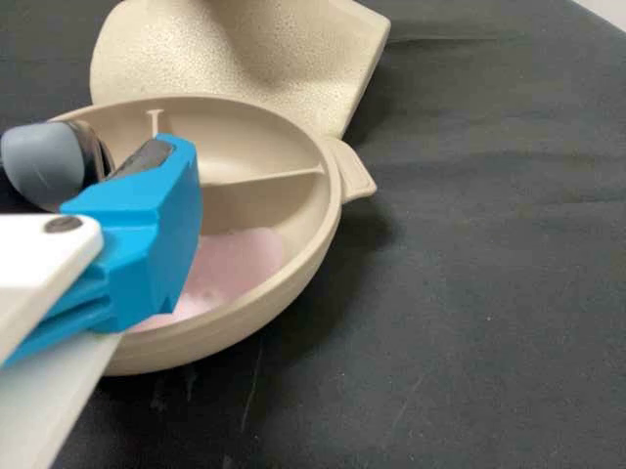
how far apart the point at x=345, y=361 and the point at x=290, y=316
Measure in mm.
36 millimetres
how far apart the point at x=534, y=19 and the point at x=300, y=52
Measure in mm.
334 millimetres
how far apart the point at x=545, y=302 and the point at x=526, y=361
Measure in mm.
37 millimetres
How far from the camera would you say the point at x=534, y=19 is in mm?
482 millimetres
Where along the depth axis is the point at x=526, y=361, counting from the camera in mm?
196 millimetres
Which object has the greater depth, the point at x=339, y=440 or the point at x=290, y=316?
the point at x=290, y=316
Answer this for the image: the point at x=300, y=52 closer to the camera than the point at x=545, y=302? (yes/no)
no
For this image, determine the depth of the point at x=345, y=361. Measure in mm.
197 millimetres
